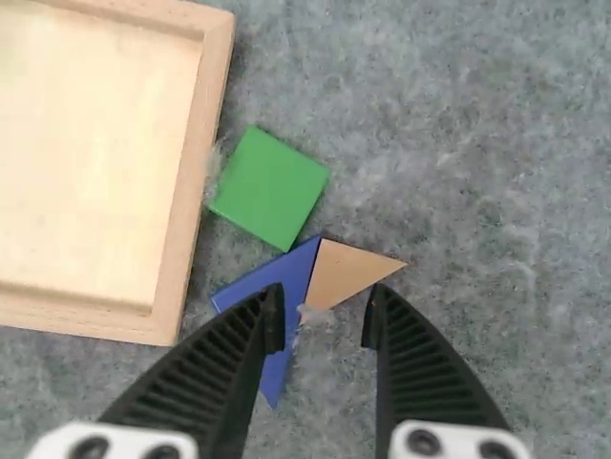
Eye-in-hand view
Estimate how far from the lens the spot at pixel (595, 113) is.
0.190m.
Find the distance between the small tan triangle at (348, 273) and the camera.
0.166m.
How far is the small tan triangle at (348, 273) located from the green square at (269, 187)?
0.045m.
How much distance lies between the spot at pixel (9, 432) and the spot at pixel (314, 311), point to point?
0.120m.
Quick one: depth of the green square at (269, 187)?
0.163m.
